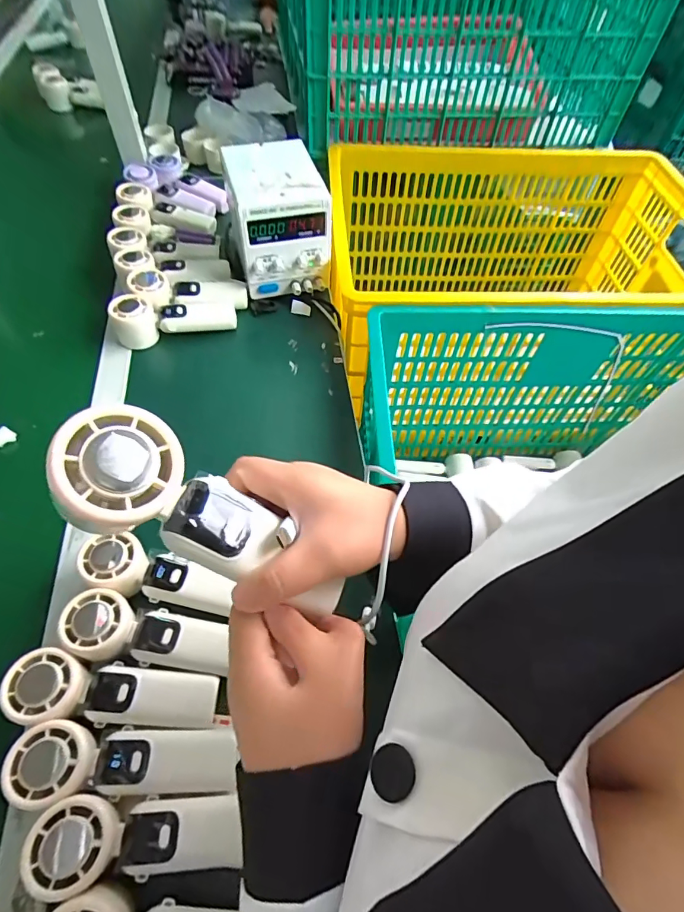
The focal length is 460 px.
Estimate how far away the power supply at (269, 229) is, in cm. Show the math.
Edge pixels: (268, 141), (291, 292)
Physical size ≈ 23.0 cm
Size in pixels = √((291 − 268)² + (292 − 141)²) = 153 px
Distance from the camera = focal length × physical size ÷ size in pixels = 460 × 23.0 ÷ 153 = 69.2 cm
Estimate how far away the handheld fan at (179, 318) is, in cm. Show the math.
Edge pixels: (107, 322), (237, 322)
Physical size ≈ 18.5 cm
Size in pixels = 237 − 107 = 130 px
Distance from the camera = focal length × physical size ÷ size in pixels = 460 × 18.5 ÷ 130 = 65.5 cm
